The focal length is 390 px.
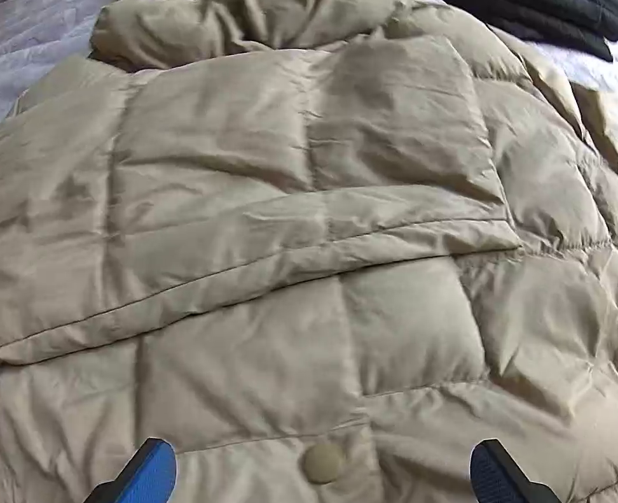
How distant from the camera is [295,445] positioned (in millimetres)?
130

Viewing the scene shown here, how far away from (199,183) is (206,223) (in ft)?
0.075

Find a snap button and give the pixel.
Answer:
(324, 463)

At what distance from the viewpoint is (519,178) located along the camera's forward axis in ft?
0.638

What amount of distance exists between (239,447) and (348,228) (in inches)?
3.90

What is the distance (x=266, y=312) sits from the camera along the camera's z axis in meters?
0.154

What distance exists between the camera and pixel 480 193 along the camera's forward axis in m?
0.182

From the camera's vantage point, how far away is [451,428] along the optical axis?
13.2cm

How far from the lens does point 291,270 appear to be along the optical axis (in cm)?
16.0

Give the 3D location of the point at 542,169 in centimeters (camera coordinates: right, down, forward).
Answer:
(13.4, -5.5, 19.7)

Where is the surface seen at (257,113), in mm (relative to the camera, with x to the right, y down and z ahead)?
(-26, -71, 190)

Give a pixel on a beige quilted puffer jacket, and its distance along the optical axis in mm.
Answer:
[318,255], 162 mm

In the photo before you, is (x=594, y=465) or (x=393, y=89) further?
(x=393, y=89)

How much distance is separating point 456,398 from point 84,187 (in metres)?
0.201

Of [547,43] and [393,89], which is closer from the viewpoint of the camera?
[393,89]

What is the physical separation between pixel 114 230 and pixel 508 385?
0.608ft

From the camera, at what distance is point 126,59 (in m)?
0.237

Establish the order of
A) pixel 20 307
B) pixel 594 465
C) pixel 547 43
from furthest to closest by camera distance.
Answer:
1. pixel 547 43
2. pixel 20 307
3. pixel 594 465

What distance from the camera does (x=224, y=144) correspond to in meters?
0.182
